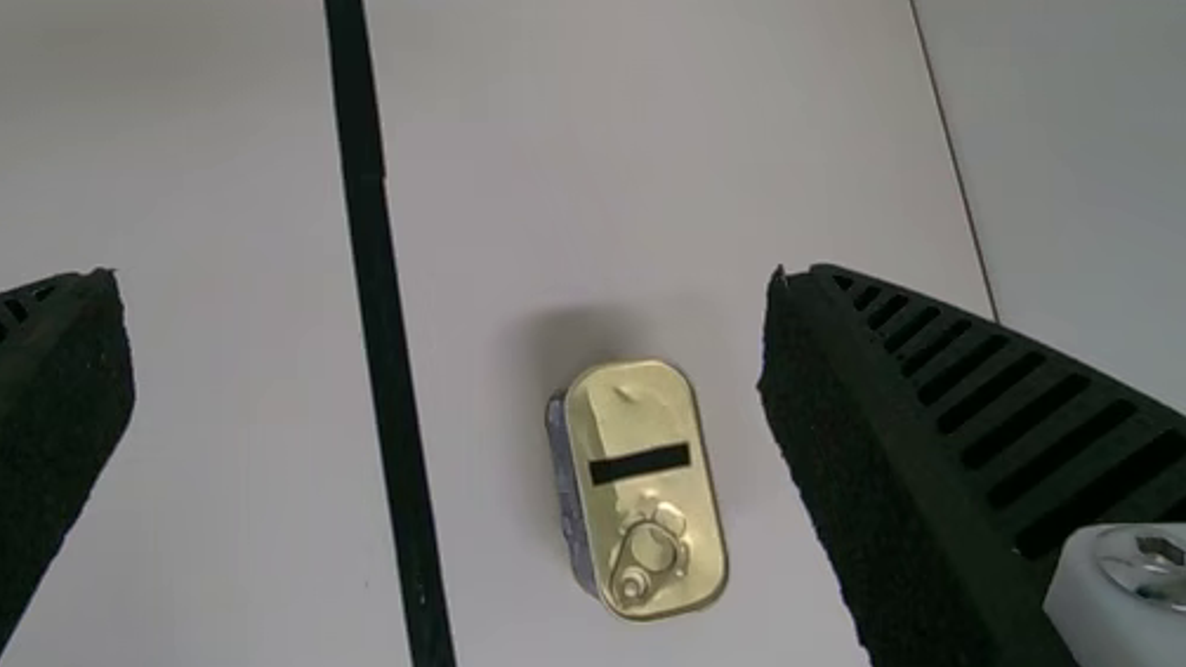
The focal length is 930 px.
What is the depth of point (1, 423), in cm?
8.5
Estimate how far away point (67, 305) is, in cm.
10.4
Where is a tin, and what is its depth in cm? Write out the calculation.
Location: (649, 496)
Edges: (609, 365), (660, 619)
Apparent span = sqrt((660 - 609)^2 + (619 - 365)^2) = 259 px
True span ≈ 10.0 cm
Distance = focal length * true span / apparent span = 930 * 10.0 / 259 = 35.9 cm
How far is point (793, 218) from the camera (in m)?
0.466
